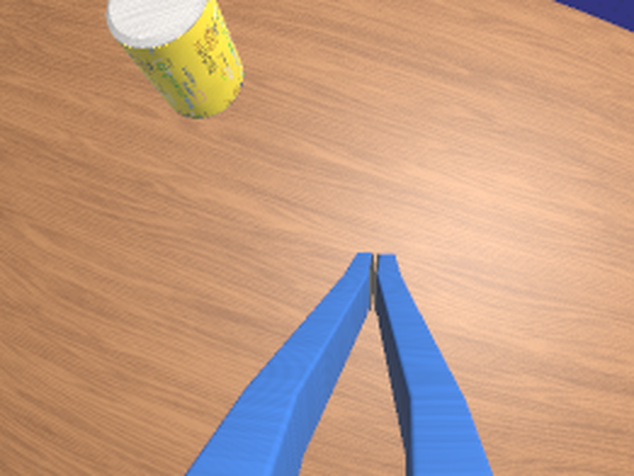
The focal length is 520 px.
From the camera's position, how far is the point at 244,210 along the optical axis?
0.38 meters

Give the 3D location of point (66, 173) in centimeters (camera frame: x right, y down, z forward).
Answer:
(-20.5, -4.7, 39.0)

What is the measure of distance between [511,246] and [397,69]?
0.529 feet

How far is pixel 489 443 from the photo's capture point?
1.117 feet

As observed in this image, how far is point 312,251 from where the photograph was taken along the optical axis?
0.37 metres

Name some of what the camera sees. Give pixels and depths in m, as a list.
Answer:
- can (176,35): 0.270 m

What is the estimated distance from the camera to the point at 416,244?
364mm

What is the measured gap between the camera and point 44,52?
1.341 ft

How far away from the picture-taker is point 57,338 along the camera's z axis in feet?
1.22

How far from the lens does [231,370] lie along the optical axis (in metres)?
0.36

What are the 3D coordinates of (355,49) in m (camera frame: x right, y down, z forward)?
(0.028, -0.147, 0.388)

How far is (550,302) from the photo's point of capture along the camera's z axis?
35.1cm
